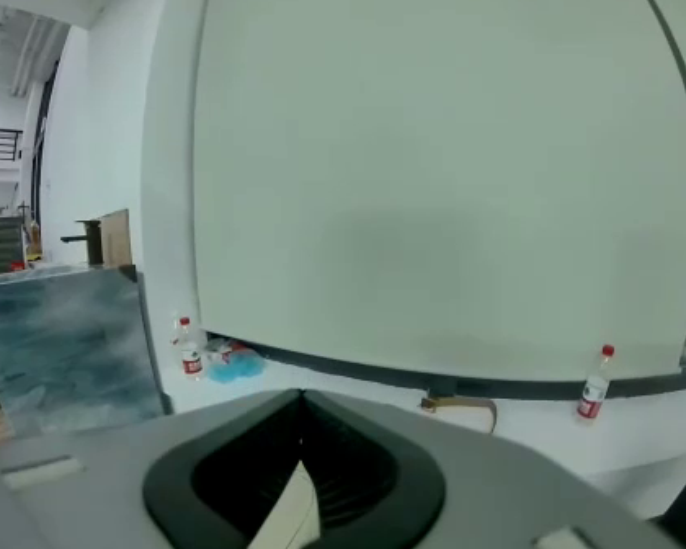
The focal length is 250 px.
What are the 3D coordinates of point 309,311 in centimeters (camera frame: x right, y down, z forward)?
(-9.8, 11.0, 72.5)

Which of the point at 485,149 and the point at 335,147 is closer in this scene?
the point at 485,149

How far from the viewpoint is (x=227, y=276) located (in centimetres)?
80.4

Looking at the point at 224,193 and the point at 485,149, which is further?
the point at 224,193

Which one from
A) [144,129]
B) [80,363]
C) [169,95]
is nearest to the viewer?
[80,363]

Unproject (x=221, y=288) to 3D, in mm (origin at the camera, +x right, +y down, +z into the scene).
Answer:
(-438, 52, 821)

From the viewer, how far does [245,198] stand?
734 mm

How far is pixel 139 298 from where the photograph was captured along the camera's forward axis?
2.140ft

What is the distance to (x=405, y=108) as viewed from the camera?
1.834 feet

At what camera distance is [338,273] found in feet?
2.238

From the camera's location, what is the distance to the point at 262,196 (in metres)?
0.716

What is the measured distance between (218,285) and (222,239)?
0.565 ft

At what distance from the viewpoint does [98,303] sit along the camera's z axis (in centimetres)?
51.3

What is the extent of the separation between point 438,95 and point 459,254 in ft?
1.304

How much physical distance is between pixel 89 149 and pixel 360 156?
137.4 cm

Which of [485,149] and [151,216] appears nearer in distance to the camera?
[485,149]

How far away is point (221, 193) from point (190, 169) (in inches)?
8.63

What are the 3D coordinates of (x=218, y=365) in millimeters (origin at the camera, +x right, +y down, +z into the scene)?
(-453, 341, 807)

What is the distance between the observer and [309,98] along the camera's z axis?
0.623 meters

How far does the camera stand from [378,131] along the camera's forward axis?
589 millimetres

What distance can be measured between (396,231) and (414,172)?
0.152m

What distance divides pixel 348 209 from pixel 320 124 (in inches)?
10.15

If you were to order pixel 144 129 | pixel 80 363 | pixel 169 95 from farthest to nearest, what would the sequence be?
pixel 169 95 > pixel 144 129 > pixel 80 363
